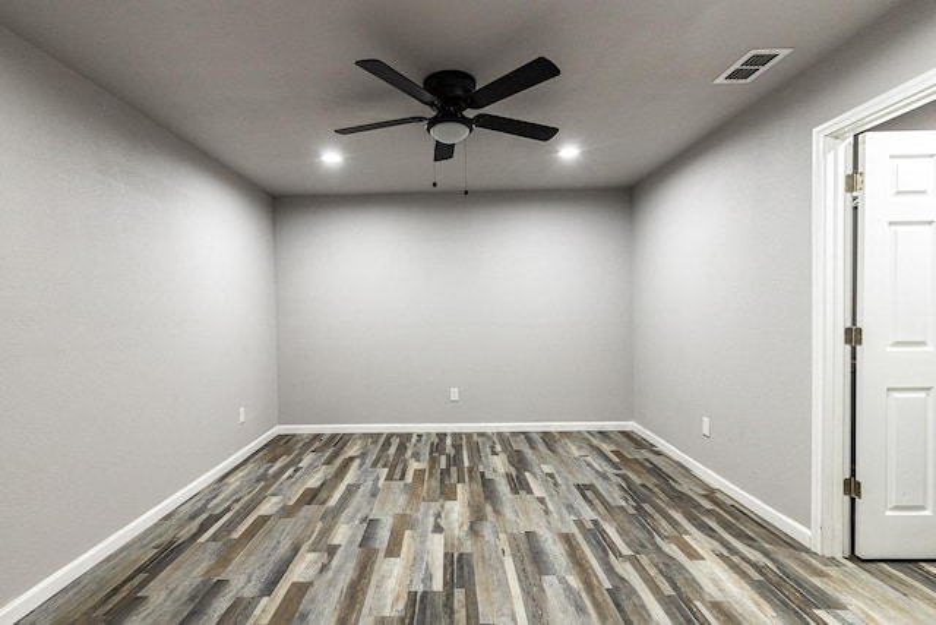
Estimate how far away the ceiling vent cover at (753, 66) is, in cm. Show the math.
Endpoints: (713, 81), (792, 49)
Physical size ≈ 44.2 cm
Size in the image = √((792 − 713)² + (81 − 49)²) = 85 px
Focal length ≈ 430 px
Distance = focal length × physical size ÷ size in the image = 430 × 44.2 ÷ 85 = 223.6 cm
